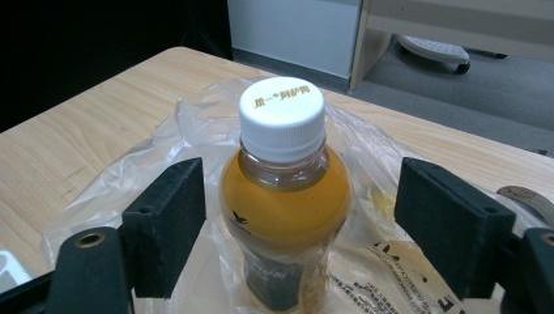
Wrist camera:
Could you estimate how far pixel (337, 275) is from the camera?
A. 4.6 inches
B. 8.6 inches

B

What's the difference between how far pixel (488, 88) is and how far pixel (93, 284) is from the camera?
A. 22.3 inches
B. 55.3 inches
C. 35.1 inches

B

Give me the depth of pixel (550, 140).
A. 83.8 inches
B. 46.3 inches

B

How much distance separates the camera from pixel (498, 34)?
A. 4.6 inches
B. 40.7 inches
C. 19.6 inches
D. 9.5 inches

B

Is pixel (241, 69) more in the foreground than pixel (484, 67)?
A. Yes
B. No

A

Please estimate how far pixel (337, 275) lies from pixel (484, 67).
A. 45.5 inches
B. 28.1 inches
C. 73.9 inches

C

